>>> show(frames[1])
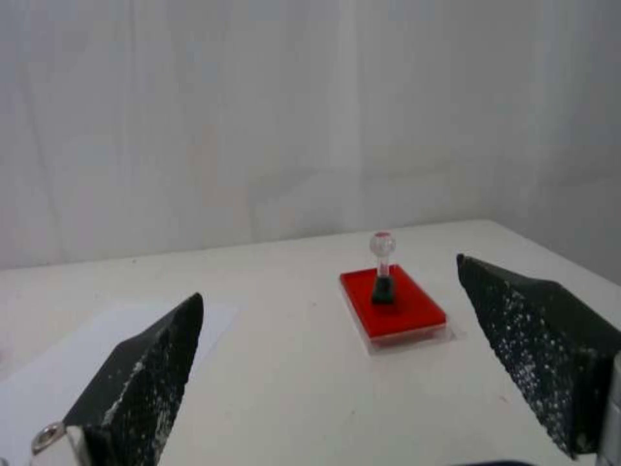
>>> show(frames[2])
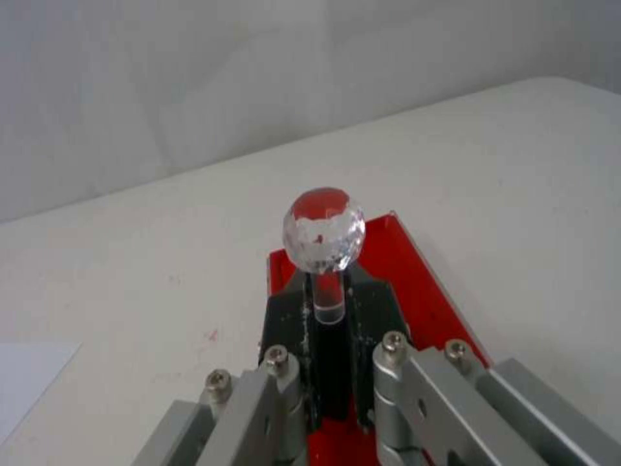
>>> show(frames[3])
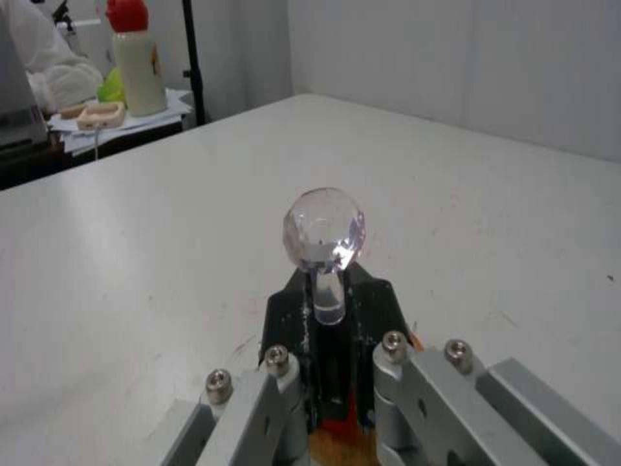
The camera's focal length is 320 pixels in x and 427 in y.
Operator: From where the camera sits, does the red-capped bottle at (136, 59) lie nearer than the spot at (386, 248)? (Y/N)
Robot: N
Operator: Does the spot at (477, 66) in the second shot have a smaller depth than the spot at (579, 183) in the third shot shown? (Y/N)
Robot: N
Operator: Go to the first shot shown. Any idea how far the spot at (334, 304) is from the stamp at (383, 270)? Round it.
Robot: roughly 0.07 m
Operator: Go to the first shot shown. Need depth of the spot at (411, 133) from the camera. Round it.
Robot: roughly 0.58 m
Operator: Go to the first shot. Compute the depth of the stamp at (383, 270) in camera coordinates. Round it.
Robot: roughly 0.39 m
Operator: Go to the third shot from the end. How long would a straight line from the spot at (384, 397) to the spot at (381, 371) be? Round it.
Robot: roughly 0.03 m
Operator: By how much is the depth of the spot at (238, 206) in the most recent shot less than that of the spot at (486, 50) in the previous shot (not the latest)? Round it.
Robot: 0.06 m
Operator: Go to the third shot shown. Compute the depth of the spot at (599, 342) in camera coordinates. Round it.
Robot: roughly 0.17 m
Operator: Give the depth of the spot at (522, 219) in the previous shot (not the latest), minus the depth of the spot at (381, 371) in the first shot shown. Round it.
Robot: -0.09 m
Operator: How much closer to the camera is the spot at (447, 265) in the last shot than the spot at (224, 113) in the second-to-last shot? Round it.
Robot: 0.14 m
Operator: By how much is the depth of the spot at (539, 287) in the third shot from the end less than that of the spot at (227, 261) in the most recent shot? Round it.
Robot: 0.15 m
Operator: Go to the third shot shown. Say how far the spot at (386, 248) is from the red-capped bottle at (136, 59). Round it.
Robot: roughly 0.65 m
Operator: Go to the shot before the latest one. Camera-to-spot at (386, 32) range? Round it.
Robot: roughly 0.33 m
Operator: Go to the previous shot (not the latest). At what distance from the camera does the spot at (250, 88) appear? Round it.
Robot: roughly 0.35 m
